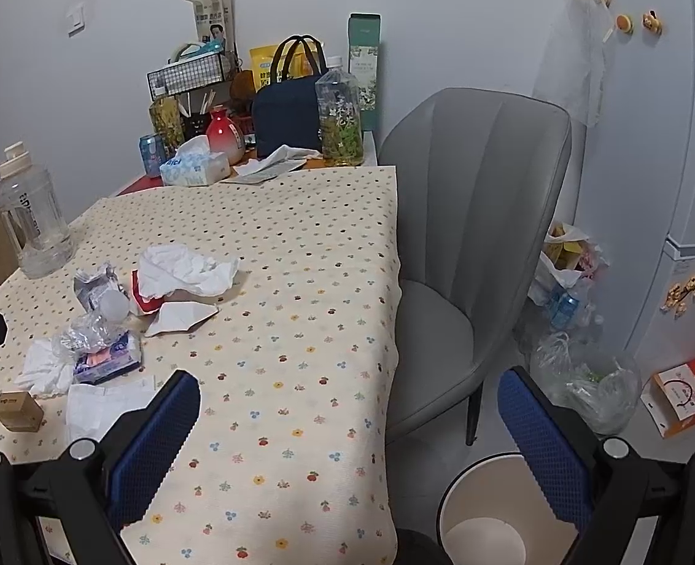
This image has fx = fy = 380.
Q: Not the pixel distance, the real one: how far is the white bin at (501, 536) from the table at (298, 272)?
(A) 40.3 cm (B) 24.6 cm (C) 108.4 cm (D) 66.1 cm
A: D
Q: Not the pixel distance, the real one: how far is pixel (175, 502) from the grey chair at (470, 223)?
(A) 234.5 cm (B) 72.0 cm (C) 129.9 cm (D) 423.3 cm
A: B
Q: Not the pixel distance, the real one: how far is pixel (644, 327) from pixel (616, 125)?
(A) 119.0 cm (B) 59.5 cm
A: B
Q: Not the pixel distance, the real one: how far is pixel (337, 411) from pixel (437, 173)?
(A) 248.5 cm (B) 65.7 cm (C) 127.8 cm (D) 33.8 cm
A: B
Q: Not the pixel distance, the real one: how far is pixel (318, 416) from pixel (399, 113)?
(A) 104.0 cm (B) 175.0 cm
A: A
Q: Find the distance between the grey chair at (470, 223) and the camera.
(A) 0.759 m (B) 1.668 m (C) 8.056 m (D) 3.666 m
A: A
